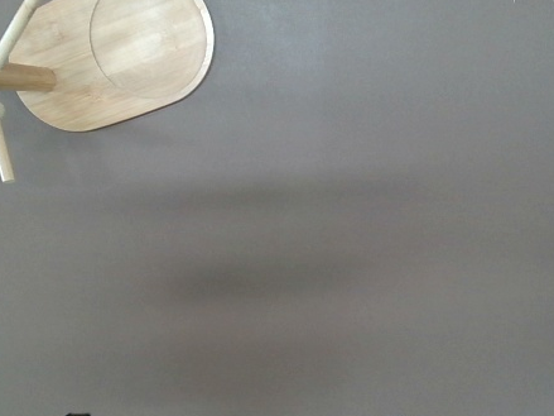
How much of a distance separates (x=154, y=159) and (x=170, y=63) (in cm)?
10.4

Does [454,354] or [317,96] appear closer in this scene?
[317,96]

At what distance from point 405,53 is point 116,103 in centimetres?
31.2

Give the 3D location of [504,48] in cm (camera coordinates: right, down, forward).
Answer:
(24.2, -16.9, 53.3)

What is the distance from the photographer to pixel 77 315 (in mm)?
586

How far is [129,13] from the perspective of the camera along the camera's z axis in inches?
19.82

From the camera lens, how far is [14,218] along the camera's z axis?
0.56m

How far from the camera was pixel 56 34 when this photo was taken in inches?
19.86

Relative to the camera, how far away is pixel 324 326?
0.60 meters

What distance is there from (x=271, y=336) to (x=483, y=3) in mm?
441

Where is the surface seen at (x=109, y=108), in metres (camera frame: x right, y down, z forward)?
(-0.179, -0.106, 0.526)

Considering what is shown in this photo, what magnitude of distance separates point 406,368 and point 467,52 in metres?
0.38

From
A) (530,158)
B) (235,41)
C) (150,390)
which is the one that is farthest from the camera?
(150,390)

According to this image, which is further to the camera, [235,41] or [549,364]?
[549,364]

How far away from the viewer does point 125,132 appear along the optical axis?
1.770 ft

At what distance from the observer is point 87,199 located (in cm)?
55.5

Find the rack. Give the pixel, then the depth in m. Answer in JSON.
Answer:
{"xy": [114, 48], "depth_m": 0.511}

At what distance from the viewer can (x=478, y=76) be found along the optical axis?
0.54m
